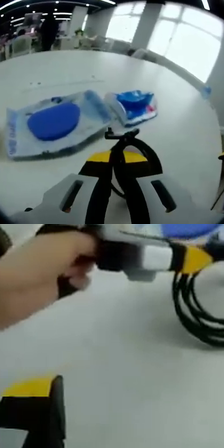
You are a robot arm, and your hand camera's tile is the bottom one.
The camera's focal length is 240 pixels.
How far from the camera would you say the spot at (51, 412) is?
A: 4.1cm
B: 9.3cm
C: 14.1cm
D: 6.2cm

B: 9.3cm

Depth reading at the spot at (150, 294)?
A: 30.3cm
B: 18.8cm
C: 48.8cm

A: 30.3cm

Hey, which is nearer the camera, the spot at (123, 329) or the spot at (168, 373)?
A: the spot at (168, 373)
B: the spot at (123, 329)

A: the spot at (168, 373)

For this image, determine the depth of the spot at (9, 366).
A: 36.2cm
B: 21.8cm

A: 36.2cm

Compute the depth of the spot at (3, 306) in camera coordinates.
A: 24.5cm
B: 17.5cm

B: 17.5cm

